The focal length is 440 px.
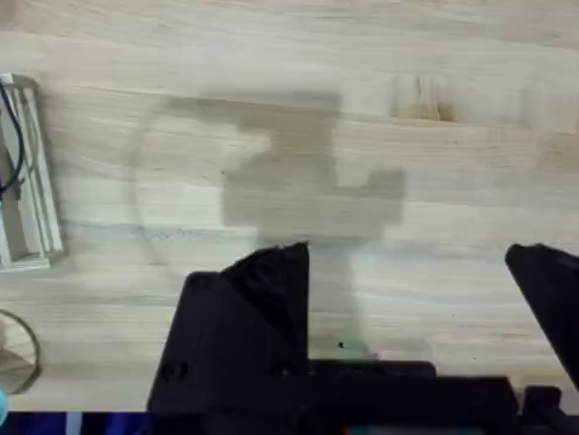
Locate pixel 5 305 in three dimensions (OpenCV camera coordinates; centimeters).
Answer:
(-30.7, 9.5, 48.9)

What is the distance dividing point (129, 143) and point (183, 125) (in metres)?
0.059

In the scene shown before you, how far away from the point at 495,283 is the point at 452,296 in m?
0.054

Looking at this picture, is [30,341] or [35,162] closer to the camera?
[35,162]

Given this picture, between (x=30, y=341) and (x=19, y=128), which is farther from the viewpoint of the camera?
(x=30, y=341)

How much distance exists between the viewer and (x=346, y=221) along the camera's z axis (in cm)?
49.6

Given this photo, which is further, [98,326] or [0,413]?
[98,326]

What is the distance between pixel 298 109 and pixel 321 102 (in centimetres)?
2.6

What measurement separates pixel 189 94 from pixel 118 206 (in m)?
0.140

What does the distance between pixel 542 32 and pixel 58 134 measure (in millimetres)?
528

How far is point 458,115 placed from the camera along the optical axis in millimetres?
483

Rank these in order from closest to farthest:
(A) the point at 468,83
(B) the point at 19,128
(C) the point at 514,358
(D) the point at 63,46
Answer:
(B) the point at 19,128 < (D) the point at 63,46 < (A) the point at 468,83 < (C) the point at 514,358

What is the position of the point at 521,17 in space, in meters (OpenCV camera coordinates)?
(0.253, -0.217, 0.469)

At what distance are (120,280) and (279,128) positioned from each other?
242 millimetres

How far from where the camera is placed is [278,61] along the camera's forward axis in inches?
18.19

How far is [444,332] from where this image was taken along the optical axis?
528 millimetres

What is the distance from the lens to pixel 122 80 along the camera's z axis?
0.457 meters

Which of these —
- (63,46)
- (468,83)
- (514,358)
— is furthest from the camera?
(514,358)

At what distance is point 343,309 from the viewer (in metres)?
0.515

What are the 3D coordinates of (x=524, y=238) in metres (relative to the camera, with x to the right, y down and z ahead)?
(0.281, 0.025, 0.513)

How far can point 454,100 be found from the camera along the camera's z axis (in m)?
0.480

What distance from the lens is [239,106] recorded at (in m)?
0.468

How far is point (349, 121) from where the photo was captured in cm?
47.7
